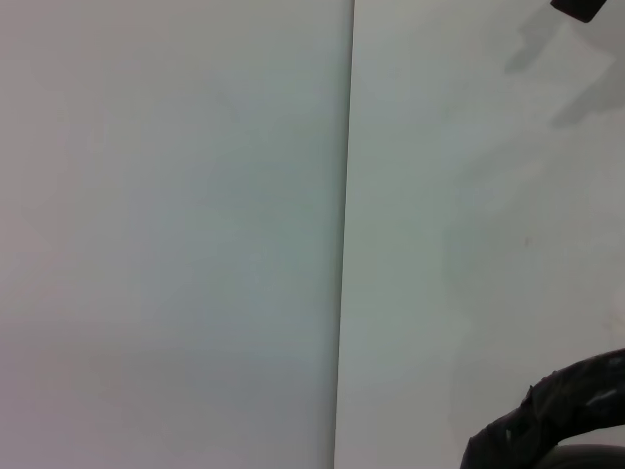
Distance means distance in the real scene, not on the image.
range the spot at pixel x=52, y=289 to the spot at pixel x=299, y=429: 189 mm
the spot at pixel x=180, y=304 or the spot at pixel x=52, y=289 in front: The spot at pixel x=52, y=289
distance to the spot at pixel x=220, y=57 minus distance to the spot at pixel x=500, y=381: 63 mm
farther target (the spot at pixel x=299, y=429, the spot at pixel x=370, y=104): The spot at pixel x=370, y=104
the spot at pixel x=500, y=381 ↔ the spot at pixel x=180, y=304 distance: 186 mm
